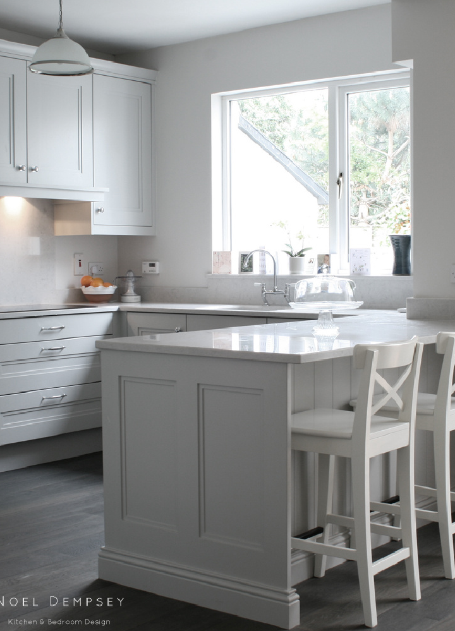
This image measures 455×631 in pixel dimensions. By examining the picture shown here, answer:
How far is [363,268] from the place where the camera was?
4.43 m

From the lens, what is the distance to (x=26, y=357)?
4.15 metres

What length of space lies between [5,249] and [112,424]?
8.05 ft

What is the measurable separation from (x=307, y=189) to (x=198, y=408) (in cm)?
264

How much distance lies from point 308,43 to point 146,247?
1733mm

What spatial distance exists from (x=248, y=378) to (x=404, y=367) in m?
1.02

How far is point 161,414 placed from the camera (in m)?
2.49

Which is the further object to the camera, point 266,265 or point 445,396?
point 266,265

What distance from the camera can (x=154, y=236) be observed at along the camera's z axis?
5288 millimetres

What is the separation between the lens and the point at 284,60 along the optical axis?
15.2 ft

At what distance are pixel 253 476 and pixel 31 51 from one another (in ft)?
10.2

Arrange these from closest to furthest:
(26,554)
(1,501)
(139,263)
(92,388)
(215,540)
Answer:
(215,540) → (26,554) → (1,501) → (92,388) → (139,263)

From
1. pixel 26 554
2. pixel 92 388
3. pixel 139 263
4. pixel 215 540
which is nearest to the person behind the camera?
pixel 215 540

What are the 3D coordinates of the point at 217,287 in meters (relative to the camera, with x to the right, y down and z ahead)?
(-0.06, -0.18, 4.99)

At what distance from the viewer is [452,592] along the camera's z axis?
2.49 metres

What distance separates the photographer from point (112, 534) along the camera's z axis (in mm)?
2620

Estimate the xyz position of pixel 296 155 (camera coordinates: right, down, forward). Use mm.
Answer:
(422, -985, 4767)

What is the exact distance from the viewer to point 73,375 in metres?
4.40

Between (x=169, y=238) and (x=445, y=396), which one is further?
(x=169, y=238)

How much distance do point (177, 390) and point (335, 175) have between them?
2.52 meters

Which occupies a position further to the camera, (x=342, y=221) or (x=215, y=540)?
(x=342, y=221)

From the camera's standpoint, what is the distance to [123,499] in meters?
2.59

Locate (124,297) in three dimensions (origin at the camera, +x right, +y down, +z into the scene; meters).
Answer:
(-0.69, -0.12, 5.19)
